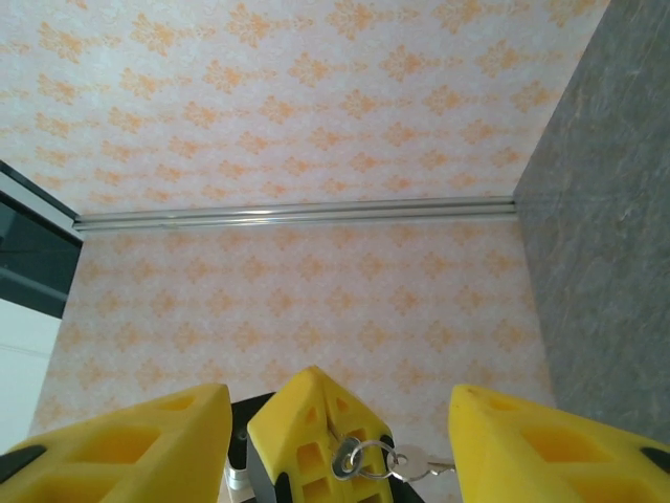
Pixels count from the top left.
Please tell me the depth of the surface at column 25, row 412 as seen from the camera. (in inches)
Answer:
78.0
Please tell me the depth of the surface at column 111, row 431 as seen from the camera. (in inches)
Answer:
2.8
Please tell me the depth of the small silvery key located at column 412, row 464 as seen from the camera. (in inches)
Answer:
5.4
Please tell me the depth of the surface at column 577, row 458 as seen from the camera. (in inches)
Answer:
2.7
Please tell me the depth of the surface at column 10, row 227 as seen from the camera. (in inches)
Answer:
92.4
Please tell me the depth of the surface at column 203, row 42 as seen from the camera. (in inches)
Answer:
20.2
